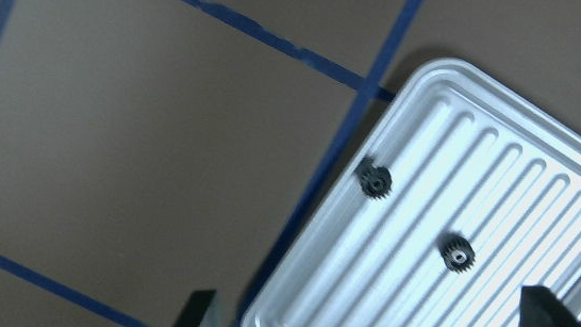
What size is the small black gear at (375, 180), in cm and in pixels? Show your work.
True size ≈ 2.8 cm
Edges: (356, 168), (390, 190)
Apparent size = √((390 − 356)² + (190 − 168)²) = 40 px
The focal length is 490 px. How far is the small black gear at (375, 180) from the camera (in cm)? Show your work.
Distance from the camera = focal length × true size ÷ apparent size = 490 × 2.8 ÷ 40 = 34.3 cm
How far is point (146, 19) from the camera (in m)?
0.328
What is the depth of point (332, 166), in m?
0.343
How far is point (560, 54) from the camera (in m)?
0.322
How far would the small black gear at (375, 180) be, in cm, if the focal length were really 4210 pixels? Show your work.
Distance from the camera = focal length × true size ÷ apparent size = 4210 × 2.8 ÷ 40 = 294.7 cm
